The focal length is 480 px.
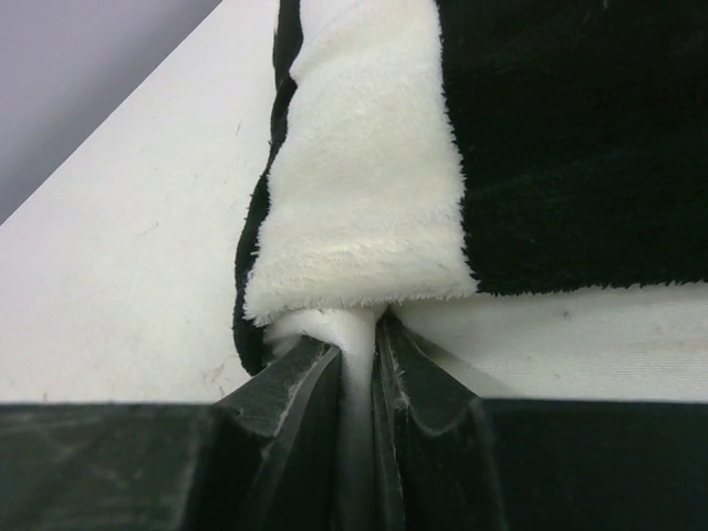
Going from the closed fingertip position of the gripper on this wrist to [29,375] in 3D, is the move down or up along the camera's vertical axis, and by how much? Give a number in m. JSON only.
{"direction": "down", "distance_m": 0.061}

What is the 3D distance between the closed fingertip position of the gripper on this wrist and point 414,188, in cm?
4.5

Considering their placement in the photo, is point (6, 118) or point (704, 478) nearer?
point (704, 478)

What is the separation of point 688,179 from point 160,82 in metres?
0.493

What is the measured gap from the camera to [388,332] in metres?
0.122

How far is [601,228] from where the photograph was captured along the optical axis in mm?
117

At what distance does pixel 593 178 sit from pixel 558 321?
3.8 cm

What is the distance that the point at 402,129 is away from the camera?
0.466 ft

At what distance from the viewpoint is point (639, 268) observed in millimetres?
113

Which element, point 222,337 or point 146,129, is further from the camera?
point 146,129

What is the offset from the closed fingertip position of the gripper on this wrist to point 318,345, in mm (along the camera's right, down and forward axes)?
(-8, 1, -38)

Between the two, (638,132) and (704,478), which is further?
(638,132)

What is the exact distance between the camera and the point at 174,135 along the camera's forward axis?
1.435 ft

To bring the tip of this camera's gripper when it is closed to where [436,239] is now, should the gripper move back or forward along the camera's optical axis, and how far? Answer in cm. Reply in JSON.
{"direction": "back", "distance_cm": 2.8}

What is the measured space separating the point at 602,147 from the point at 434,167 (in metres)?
0.044

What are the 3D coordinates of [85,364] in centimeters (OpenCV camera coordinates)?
(-18.4, 6.8, 33.1)

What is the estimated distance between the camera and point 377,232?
12.5 cm

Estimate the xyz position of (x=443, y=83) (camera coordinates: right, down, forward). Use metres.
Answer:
(0.027, -0.055, 0.145)

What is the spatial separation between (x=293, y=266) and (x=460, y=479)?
0.289ft

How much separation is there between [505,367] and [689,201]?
0.198ft

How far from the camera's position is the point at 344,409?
0.347 ft

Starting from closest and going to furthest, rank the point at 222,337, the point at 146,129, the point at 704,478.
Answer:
1. the point at 704,478
2. the point at 222,337
3. the point at 146,129

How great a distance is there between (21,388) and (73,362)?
0.143ft

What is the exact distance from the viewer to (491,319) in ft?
0.400

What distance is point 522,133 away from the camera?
134 millimetres

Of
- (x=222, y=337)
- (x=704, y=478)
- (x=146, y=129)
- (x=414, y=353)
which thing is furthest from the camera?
(x=146, y=129)

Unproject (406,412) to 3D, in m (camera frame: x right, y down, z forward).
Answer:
(0.008, 0.023, 0.075)
